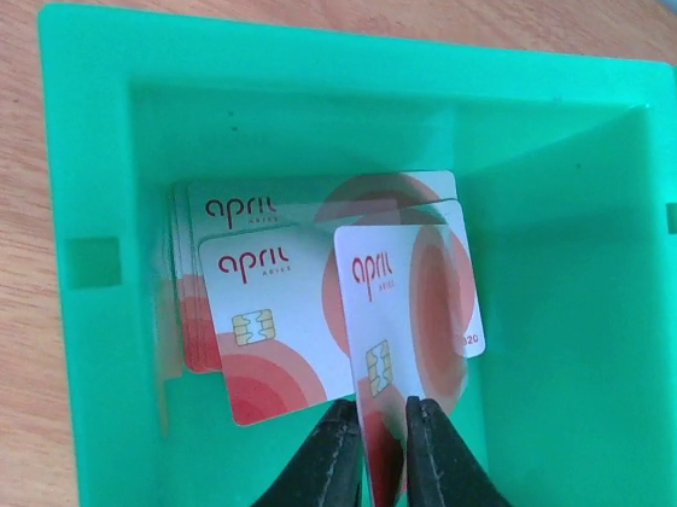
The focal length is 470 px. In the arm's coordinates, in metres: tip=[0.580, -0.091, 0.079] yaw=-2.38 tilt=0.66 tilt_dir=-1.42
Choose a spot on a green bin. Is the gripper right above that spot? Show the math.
Green bin: at (362, 63)
Spot straight below the gripper: (385, 425)
Offset right in the image ≈ -0.013 m
Offset up in the image ≈ 0.065 m
Image right, in the arm's axes = (cos(yaw), sin(yaw)) = (cos(-2.38), sin(-2.38)) = (-0.724, -0.690)
Image up, in the arm's axes = (-sin(yaw), cos(yaw)) = (0.690, -0.724)
Move = offset right × image right + offset up × image up = -0.013 × (-0.724, -0.690) + 0.065 × (0.690, -0.724) = (0.054, -0.038) m
Target = tip + move = (0.580, -0.091) + (0.054, -0.038) = (0.634, -0.129) m
Distance to move = √(0.054² + (-0.038)²) = 0.066 m
Lined up (within 0.02 m)? 0.066 ≥ 0.02, so no
